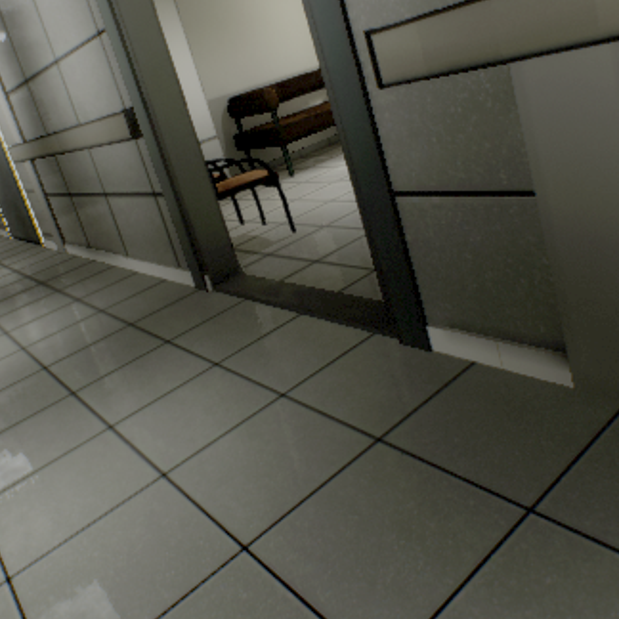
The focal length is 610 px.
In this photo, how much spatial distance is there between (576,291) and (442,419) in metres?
0.55

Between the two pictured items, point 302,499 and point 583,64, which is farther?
point 302,499

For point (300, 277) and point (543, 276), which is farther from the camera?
point (300, 277)

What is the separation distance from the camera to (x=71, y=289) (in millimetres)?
4579

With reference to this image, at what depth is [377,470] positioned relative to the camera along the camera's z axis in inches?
71.1

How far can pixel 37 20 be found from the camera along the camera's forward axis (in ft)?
13.0

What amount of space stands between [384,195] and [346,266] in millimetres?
1289

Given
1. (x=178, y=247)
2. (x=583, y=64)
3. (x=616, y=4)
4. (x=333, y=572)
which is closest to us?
(x=616, y=4)

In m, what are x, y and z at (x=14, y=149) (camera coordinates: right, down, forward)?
(-2.93, -1.60, 5.76)

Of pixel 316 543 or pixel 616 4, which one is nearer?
pixel 616 4

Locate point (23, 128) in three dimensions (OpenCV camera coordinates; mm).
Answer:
(-2671, -1700, 5393)

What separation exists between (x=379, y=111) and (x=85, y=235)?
4.00 m

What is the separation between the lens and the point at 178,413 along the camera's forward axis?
2.41 meters

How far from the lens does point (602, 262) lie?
1607 mm

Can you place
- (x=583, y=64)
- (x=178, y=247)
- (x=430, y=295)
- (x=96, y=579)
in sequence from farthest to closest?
(x=178, y=247), (x=430, y=295), (x=96, y=579), (x=583, y=64)

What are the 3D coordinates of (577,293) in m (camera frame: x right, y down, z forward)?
(0.73, -0.06, 1.71)

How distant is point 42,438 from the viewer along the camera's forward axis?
2.53 metres

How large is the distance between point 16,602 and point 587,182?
184cm

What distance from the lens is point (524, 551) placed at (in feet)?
4.74

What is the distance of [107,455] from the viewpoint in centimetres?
227

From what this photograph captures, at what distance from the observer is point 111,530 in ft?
6.21

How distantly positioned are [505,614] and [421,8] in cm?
148

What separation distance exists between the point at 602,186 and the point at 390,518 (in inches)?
38.3
